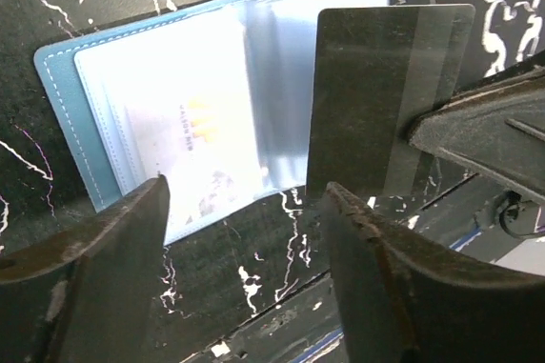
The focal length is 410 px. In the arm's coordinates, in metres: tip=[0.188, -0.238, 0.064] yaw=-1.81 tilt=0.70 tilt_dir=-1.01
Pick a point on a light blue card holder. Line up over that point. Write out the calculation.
Light blue card holder: at (105, 77)
Where the gripper would land: (198, 149)
Offset right in the picture ≈ -0.036 m
Offset up in the picture ≈ 0.037 m
Picture right, in the arm's axes = (cos(yaw), sin(yaw)) = (cos(-1.81), sin(-1.81)) = (-0.237, -0.972)
Picture up, in the arm's axes = (-sin(yaw), cos(yaw)) = (0.972, -0.237)
Move = offset right · picture right + offset up · picture up = -0.036 · (-0.237, -0.972) + 0.037 · (0.972, -0.237) = (0.044, 0.026) m
New position = tip + move = (0.188, -0.238) + (0.044, 0.026) = (0.232, -0.212) m
Distance to move = √(0.044² + 0.026²) = 0.051 m
Lined up before the move (within 0.02 m)? 0.051 ≥ 0.02, so no
